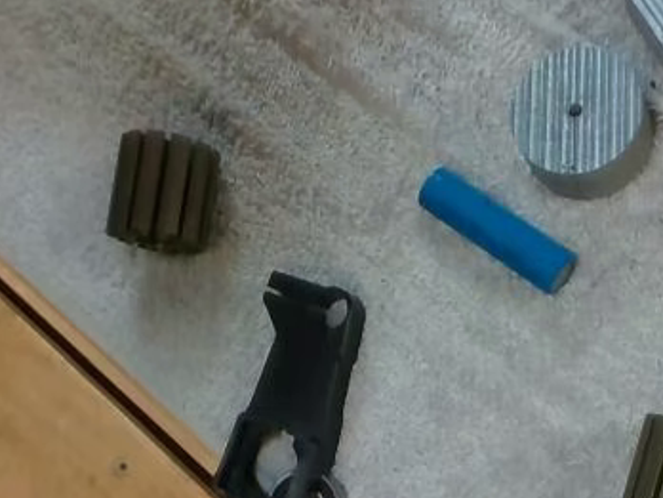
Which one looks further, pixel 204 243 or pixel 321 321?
pixel 204 243

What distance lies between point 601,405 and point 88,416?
216 millimetres

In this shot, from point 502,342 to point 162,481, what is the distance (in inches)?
5.94

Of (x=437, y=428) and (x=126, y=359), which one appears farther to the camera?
(x=126, y=359)

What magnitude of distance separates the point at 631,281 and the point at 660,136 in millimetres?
57

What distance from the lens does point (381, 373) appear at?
0.452m

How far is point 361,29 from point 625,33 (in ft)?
0.364

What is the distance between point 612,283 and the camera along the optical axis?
0.428 m

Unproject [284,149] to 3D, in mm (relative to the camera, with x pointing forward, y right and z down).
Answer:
(494, -19, -41)

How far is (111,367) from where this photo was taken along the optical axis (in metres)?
0.499

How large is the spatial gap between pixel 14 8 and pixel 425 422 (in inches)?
11.11

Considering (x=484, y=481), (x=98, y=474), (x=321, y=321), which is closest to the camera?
(x=484, y=481)

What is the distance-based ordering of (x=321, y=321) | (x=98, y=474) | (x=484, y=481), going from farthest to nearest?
(x=98, y=474) → (x=321, y=321) → (x=484, y=481)

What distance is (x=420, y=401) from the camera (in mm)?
444

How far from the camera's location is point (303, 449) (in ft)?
1.446

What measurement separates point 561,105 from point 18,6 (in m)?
0.273

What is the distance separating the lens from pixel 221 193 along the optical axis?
1.640 ft

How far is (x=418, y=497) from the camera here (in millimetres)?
434

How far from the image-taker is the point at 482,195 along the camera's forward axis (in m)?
0.445

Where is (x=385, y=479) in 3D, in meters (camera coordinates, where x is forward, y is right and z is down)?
(0.440, 0.021, 0.089)

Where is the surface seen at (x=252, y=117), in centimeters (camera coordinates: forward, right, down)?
(50.4, -3.3, -5.5)

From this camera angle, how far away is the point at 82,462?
0.490m

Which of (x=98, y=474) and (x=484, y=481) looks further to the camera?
(x=98, y=474)
